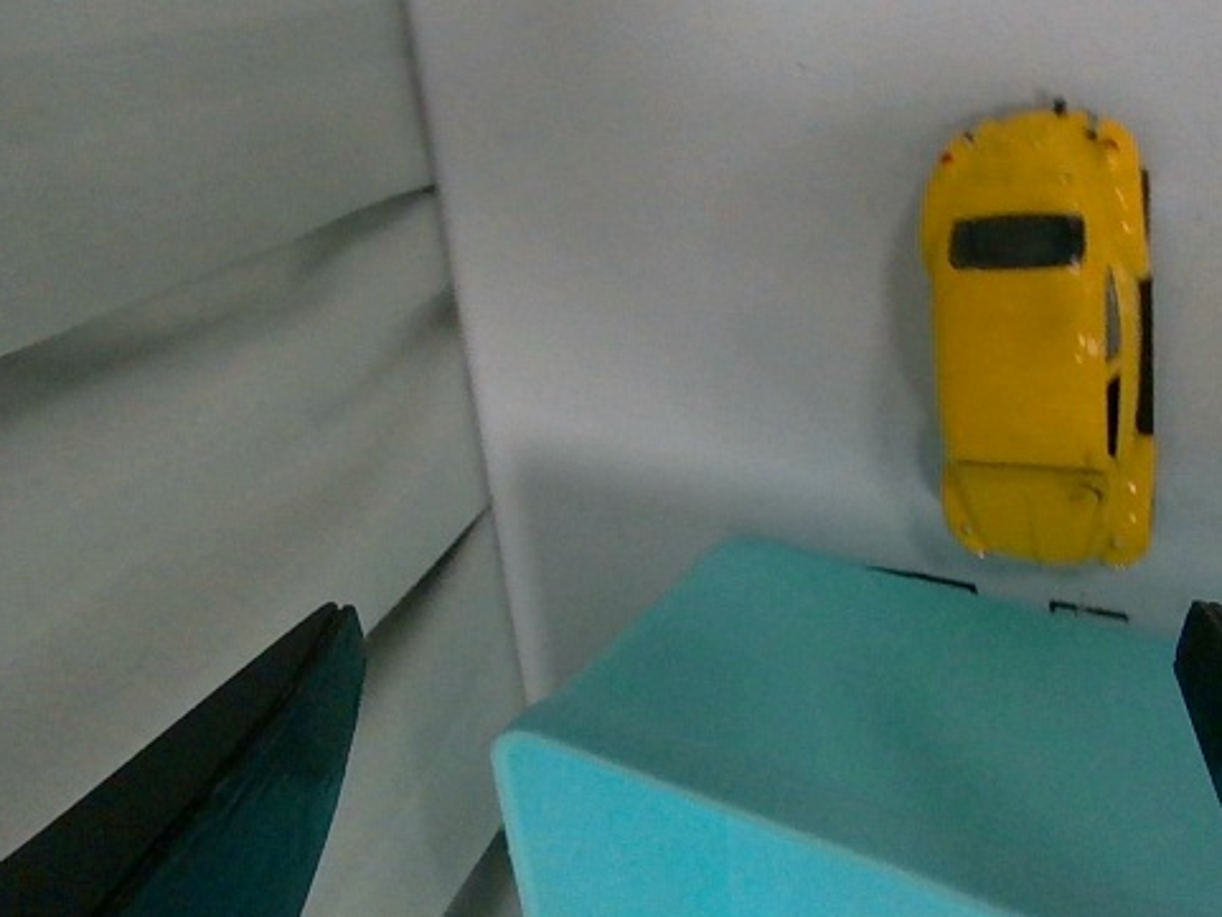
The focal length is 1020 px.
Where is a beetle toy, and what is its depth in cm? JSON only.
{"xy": [1040, 339], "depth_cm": 20.3}
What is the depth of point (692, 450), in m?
0.314
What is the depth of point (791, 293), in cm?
27.6
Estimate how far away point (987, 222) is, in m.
0.209
